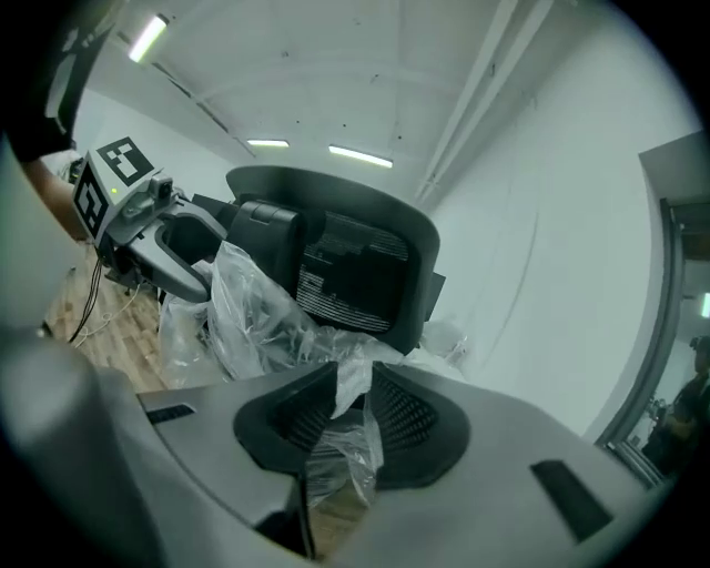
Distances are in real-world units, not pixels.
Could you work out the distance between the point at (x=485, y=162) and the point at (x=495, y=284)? 1457 mm
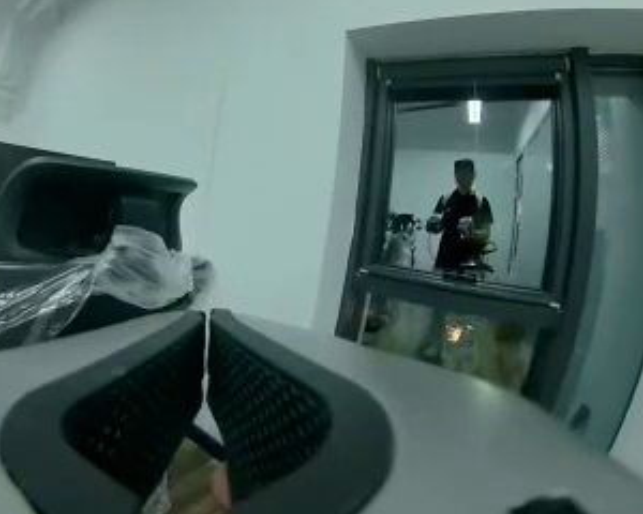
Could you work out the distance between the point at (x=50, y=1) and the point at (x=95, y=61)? 1210 mm
